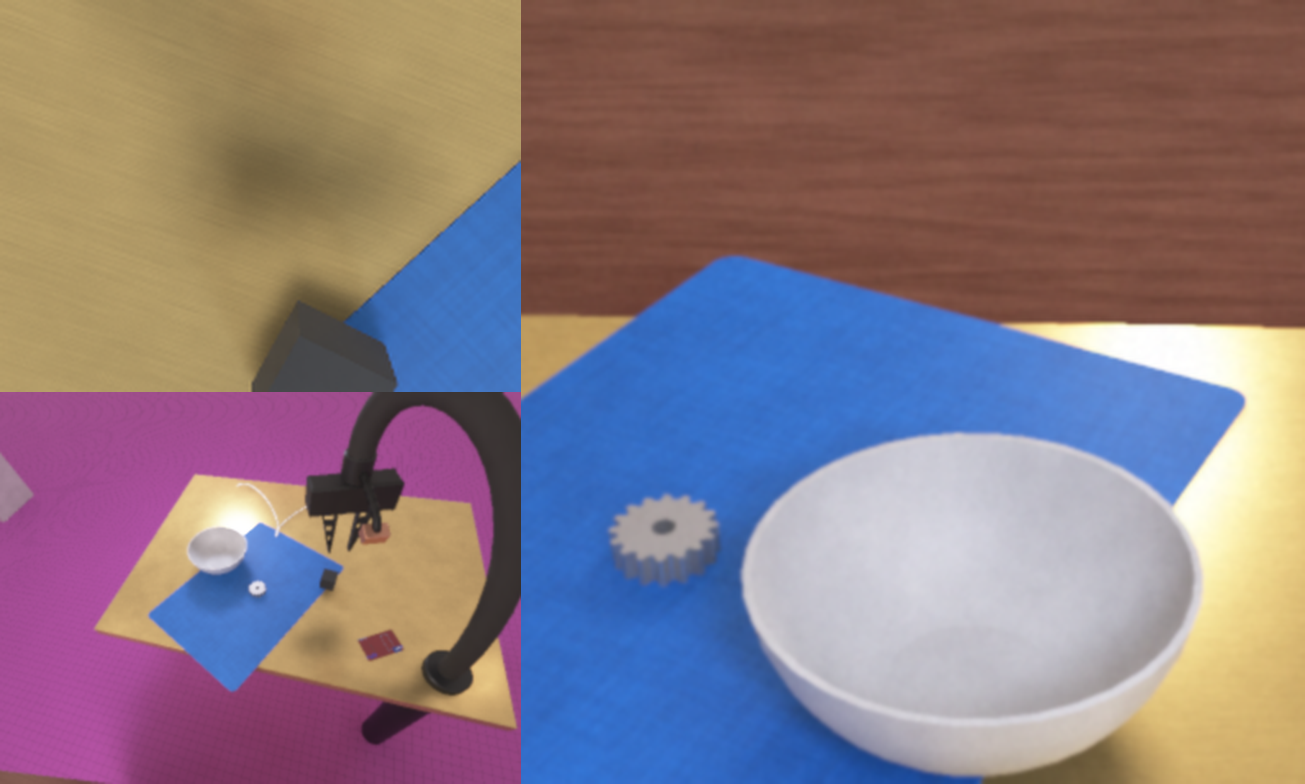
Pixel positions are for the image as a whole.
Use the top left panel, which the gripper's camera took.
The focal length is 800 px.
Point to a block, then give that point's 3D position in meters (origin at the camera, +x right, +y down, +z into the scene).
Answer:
(321, 387), at (0.020, 0.062, 0.256)

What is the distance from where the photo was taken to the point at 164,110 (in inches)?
10.99

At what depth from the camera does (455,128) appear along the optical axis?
277mm

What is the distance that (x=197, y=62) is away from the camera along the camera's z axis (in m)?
0.276

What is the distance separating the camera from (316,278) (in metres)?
0.289
